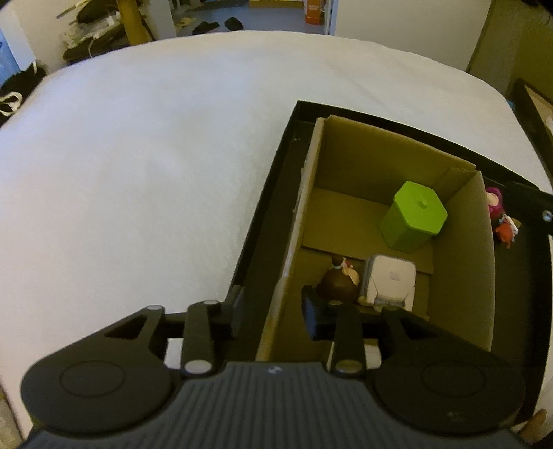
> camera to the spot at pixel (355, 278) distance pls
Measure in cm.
Maybe 19.1cm.
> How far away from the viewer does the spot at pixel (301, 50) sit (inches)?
The spot at pixel (301, 50) sits about 17.1in away.
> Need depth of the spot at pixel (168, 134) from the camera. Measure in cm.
I'd say 32.3cm.
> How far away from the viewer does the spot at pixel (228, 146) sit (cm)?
It's about 30.6cm away.
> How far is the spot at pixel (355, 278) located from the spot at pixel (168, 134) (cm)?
Close to 30.3cm.
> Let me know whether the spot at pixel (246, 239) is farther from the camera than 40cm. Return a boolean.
False
